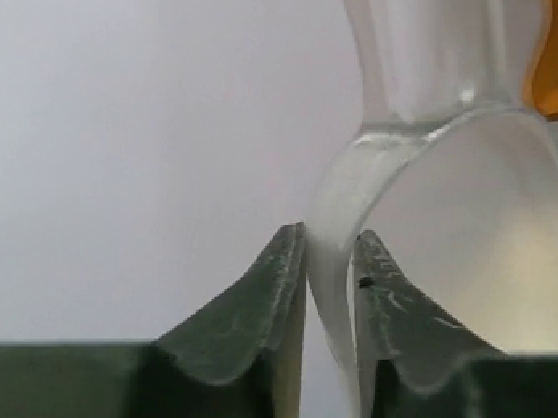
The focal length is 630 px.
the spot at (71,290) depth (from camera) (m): 0.59
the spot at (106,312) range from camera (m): 0.61
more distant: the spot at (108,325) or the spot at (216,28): spot at (108,325)
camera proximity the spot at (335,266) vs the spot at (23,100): spot at (335,266)
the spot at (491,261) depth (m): 0.14
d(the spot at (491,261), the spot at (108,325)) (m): 0.53
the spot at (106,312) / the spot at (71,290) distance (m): 0.04
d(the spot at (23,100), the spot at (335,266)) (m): 0.46
